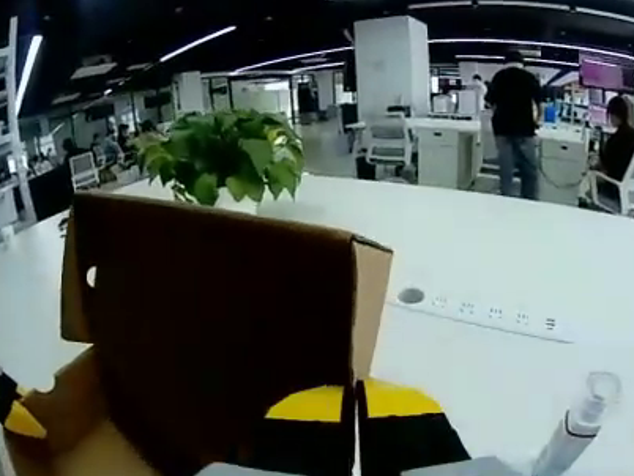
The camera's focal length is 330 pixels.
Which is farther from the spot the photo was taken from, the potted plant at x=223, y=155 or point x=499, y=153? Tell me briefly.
Point x=499, y=153 is further.

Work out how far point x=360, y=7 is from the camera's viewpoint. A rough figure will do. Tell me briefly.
It's 440cm away.

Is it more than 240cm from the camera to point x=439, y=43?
yes

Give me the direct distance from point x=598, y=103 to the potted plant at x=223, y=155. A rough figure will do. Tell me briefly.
318cm or so.

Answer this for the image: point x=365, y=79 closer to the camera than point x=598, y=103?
no

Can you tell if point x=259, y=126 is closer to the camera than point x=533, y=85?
yes

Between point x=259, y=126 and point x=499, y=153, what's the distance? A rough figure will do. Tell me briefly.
Best guess: 240cm.

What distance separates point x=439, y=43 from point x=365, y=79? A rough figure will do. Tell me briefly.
Around 162cm.

